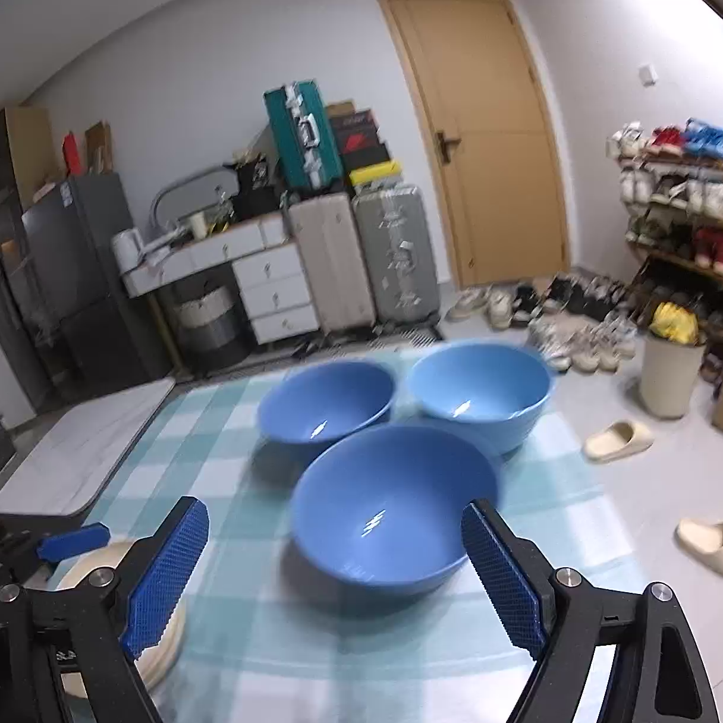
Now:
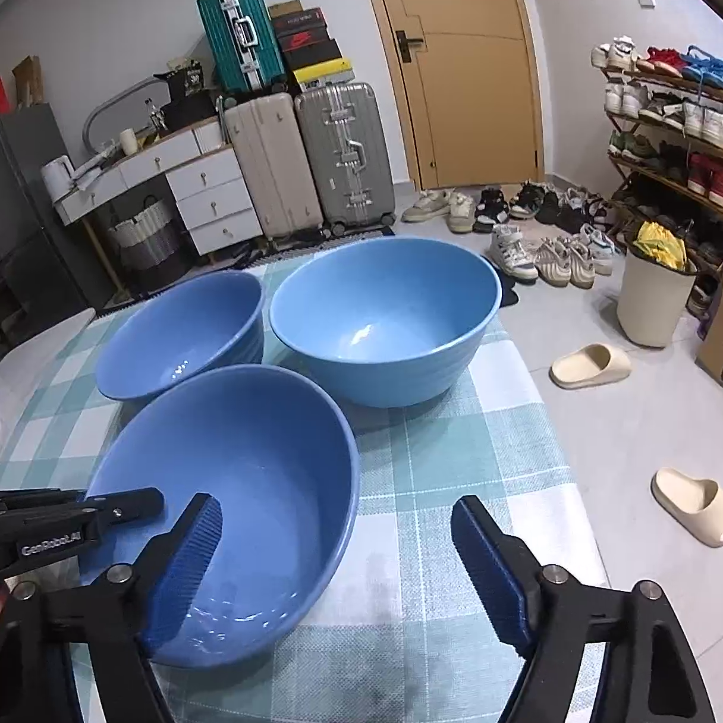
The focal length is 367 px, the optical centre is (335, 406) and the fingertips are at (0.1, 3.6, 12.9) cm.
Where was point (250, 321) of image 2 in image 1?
[392, 398]
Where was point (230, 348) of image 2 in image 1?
[381, 415]
